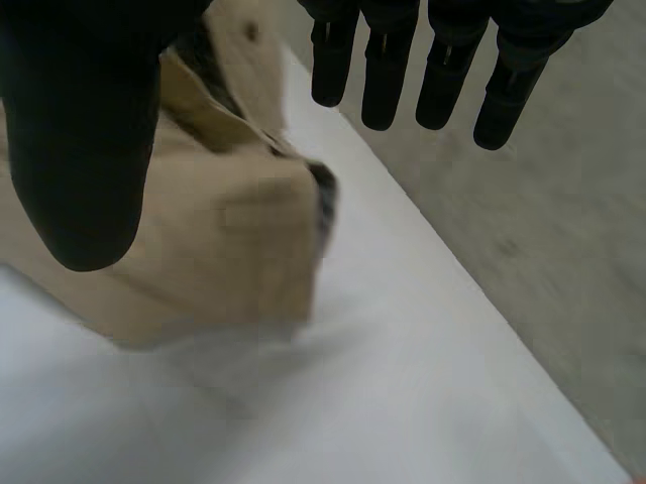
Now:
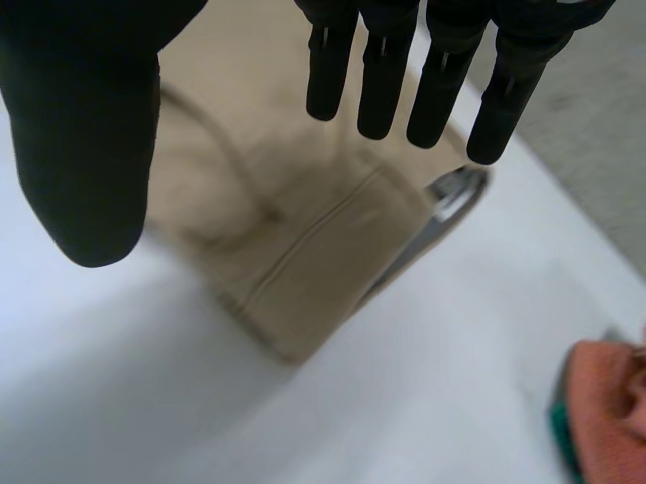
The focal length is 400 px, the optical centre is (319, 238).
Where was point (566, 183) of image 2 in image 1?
[520, 326]
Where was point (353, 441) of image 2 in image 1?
out of view
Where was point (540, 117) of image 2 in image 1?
[493, 260]
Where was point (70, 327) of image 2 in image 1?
out of view
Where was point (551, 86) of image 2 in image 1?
[502, 233]
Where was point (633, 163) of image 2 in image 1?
[581, 313]
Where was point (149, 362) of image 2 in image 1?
out of view
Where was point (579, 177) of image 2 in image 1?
[533, 322]
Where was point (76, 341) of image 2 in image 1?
out of view
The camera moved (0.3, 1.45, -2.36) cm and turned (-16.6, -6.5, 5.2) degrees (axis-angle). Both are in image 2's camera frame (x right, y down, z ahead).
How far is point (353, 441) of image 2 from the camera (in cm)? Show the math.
Same point in image 1: out of view, so can't triangulate
Depth by eye: about 20.6 cm
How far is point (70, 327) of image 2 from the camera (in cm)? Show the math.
Same point in image 1: out of view, so can't triangulate
Depth by eye: about 16.8 cm
